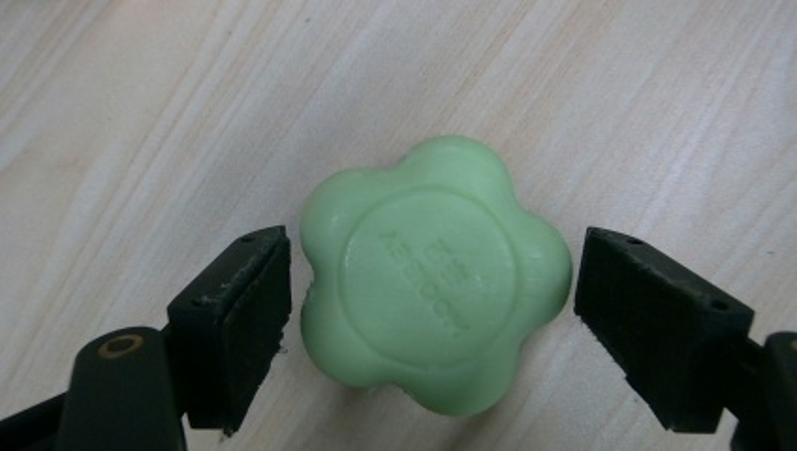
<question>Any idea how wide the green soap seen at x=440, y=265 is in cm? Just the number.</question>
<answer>5.7</answer>
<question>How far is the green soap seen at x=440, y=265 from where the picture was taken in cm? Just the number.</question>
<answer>8.7</answer>
